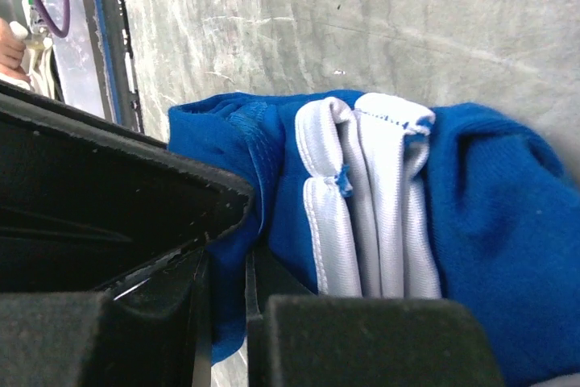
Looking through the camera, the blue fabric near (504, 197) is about 6.3cm away.
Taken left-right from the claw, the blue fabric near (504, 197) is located 5.3cm right.
